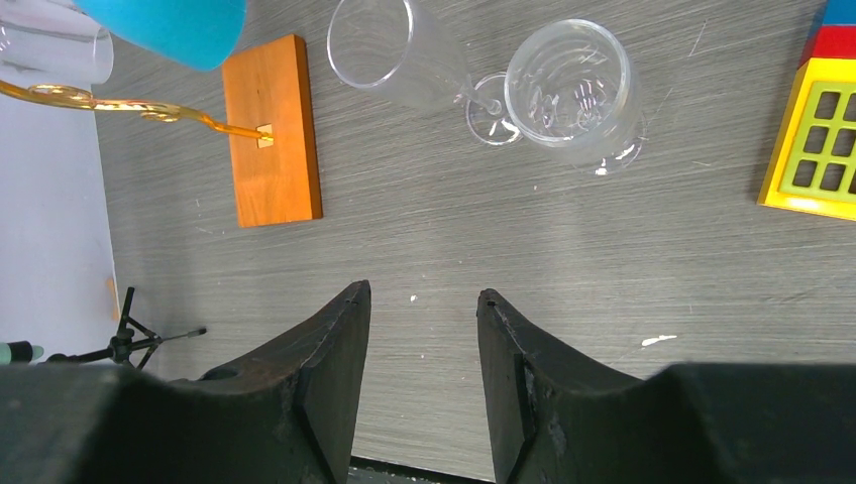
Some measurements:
[request] Could you estimate how far the yellow toy block at (810, 184) is from the fingertips of the gripper? A rough figure will do. Tell me briefly.
[reply] approx 29cm
